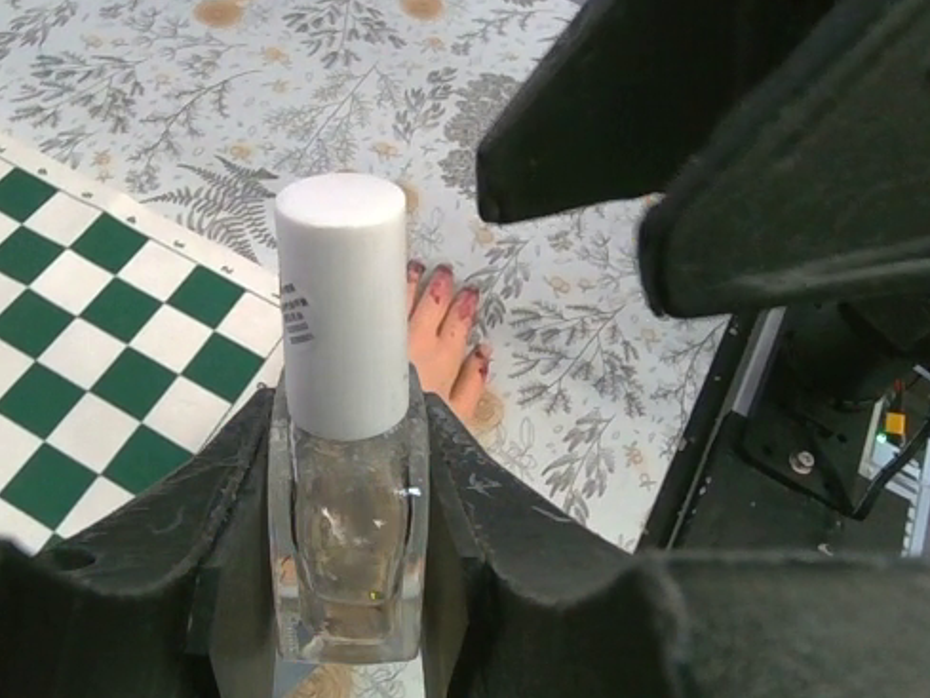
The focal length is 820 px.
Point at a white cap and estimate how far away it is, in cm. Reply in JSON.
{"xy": [337, 212], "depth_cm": 9.1}
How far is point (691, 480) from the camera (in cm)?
49.5
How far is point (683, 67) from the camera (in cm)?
12.3
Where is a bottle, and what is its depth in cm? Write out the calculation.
Pixel: (348, 436)
Edges: (348, 174), (348, 662)
Size in the image = 662 - 174 = 488 px
Actual size ≈ 6.5 cm
Distance = focal length * actual size / size in the image = 820 * 6.5 / 488 = 10.9 cm
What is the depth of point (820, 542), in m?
0.47
